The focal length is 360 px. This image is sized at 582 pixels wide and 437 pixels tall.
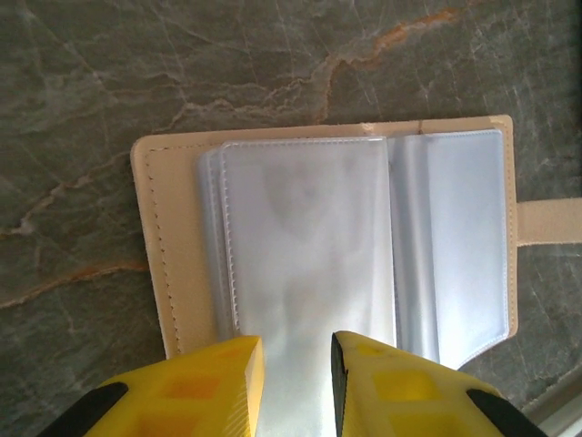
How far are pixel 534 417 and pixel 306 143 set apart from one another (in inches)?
7.53

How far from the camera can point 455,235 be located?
141 mm

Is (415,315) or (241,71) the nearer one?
(241,71)

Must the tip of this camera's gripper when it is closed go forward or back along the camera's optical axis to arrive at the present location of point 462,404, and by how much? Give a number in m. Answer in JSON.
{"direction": "back", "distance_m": 0.036}

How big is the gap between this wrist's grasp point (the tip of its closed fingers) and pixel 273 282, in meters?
0.02

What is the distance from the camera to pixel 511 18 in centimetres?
17.4

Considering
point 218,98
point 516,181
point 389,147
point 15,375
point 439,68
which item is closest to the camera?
point 15,375

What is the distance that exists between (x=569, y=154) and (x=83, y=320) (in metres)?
0.25

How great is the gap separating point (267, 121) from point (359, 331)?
0.07 m

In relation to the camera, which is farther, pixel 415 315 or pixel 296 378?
pixel 415 315

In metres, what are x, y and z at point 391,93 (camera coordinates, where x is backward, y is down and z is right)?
(-0.135, -0.048, 0.040)

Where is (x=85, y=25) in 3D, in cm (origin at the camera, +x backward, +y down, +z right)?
(-8.5, -4.7, -4.8)

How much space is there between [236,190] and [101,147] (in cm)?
3.5

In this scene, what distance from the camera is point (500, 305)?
0.16m

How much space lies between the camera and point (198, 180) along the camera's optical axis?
97mm

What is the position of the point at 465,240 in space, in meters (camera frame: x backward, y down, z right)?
(-0.144, 0.009, 0.072)

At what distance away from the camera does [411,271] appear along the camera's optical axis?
130 mm

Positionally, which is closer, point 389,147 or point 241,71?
point 241,71

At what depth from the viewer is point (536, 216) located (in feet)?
0.56

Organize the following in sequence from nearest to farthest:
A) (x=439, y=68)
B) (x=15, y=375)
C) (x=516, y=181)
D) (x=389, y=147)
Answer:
(x=15, y=375), (x=389, y=147), (x=439, y=68), (x=516, y=181)

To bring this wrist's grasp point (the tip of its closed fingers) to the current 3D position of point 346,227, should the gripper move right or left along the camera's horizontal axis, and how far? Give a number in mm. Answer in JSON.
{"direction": "right", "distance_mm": 18}

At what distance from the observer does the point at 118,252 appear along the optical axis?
89 millimetres

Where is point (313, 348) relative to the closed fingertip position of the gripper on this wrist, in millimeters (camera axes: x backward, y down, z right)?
(-16, 5, 7)

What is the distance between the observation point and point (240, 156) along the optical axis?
99 millimetres

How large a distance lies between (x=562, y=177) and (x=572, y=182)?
12 millimetres

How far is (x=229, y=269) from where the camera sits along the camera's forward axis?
97mm

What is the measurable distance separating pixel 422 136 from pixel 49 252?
0.12m
